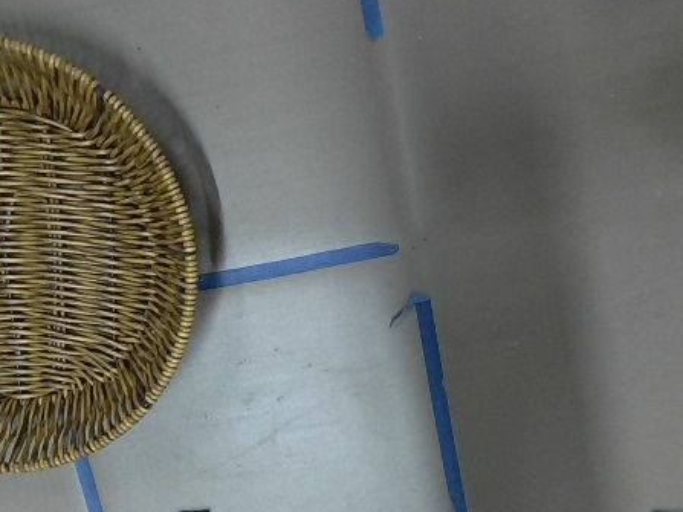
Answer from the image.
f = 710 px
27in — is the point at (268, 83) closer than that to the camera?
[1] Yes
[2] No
[1] Yes
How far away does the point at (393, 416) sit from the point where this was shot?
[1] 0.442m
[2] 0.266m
[1] 0.442m
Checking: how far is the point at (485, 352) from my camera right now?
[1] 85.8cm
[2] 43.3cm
[2] 43.3cm
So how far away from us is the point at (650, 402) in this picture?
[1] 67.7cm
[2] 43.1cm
[2] 43.1cm
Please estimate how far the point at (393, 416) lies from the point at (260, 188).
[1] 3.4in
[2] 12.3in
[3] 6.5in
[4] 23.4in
[3] 6.5in
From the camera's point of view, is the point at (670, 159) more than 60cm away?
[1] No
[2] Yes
[1] No
